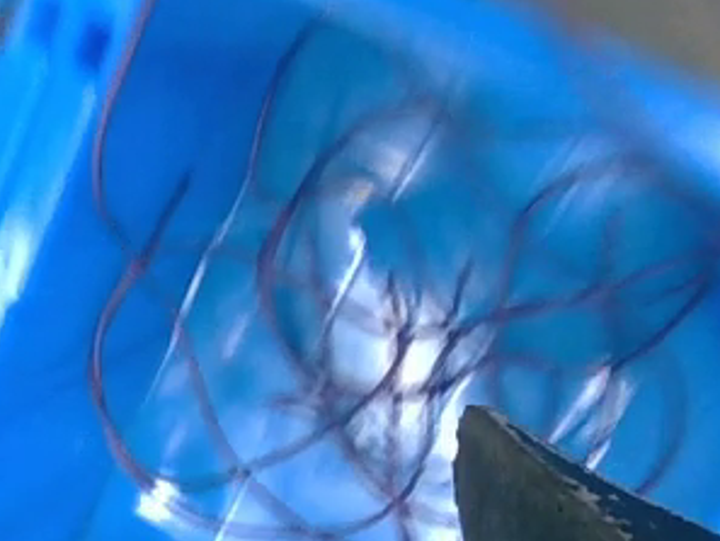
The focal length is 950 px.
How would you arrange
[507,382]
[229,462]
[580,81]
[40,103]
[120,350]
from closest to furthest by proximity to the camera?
[580,81] < [40,103] < [120,350] < [507,382] < [229,462]

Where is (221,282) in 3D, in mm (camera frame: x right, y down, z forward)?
(-42, 4, 288)

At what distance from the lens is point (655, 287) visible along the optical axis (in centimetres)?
26.3

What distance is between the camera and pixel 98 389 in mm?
250

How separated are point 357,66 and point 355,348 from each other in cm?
8.1

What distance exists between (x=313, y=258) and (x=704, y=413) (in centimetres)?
11.2

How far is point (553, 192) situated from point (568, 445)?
71 mm

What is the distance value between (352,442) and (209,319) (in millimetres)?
58

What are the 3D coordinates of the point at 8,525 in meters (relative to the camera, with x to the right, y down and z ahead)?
(-0.094, 0.068, 0.243)

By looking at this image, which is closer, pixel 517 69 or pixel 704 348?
pixel 517 69

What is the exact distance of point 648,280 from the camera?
26.3cm

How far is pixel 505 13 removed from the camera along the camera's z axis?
0.15 meters

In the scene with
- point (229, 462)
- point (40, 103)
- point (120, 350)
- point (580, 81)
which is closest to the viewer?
point (580, 81)

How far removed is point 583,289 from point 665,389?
0.03 meters

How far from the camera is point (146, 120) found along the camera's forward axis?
0.631 feet

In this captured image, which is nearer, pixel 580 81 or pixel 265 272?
pixel 580 81

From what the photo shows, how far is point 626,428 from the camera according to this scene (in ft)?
0.89

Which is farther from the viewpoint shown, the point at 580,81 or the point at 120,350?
the point at 120,350

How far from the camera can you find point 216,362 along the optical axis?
294 millimetres

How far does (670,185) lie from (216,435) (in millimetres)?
151

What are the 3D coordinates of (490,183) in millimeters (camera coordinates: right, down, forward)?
(35, -24, 267)

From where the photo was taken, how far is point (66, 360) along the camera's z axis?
8.75 inches

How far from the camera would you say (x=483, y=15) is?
154 mm
